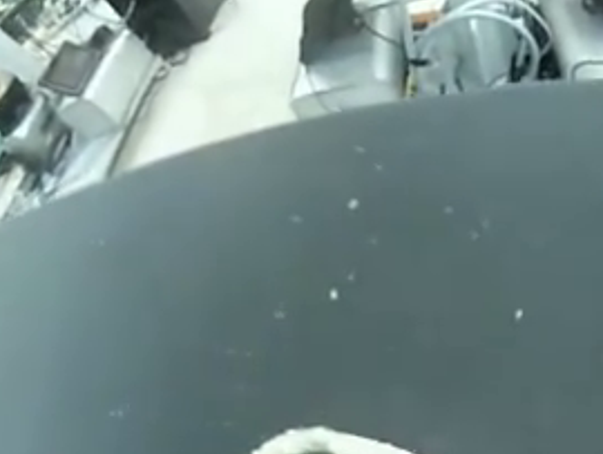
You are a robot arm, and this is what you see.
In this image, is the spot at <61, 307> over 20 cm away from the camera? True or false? True
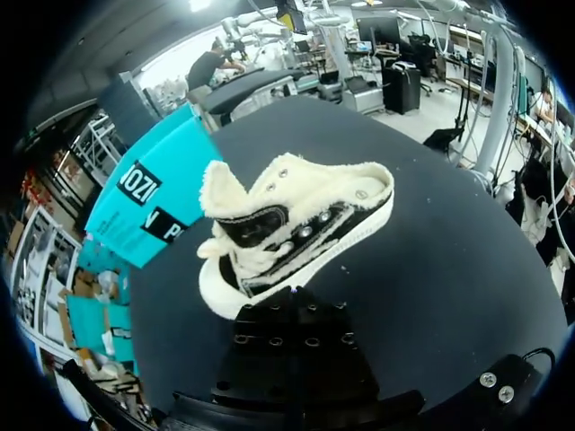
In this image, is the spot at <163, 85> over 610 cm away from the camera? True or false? False
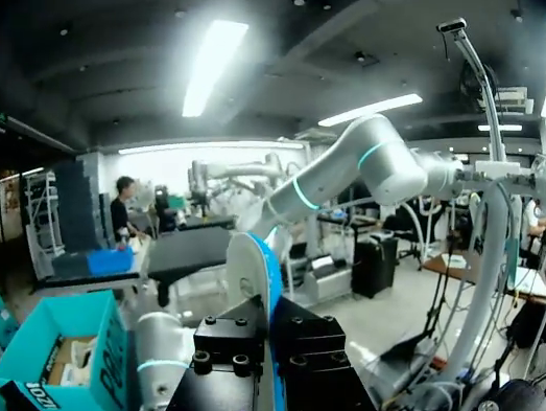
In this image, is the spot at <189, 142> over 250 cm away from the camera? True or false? True
